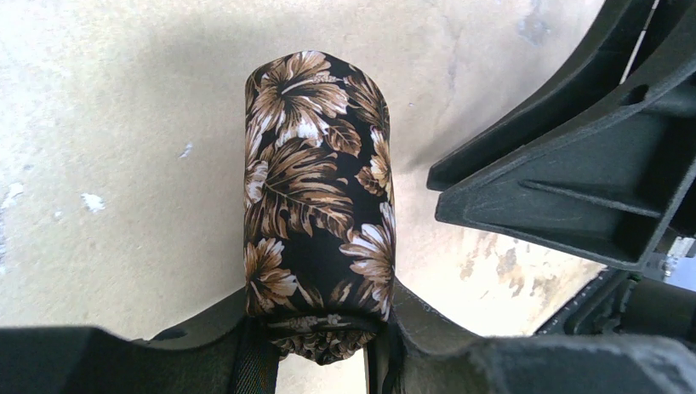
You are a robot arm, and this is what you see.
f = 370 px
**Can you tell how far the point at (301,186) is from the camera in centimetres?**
8.8 centimetres.

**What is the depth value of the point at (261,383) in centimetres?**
9.4 centimetres.

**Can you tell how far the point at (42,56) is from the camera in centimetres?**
11.7 centimetres.

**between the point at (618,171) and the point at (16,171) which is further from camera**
The point at (618,171).

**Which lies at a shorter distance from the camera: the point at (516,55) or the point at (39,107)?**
The point at (39,107).

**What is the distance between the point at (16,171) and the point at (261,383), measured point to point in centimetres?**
10.5 centimetres.

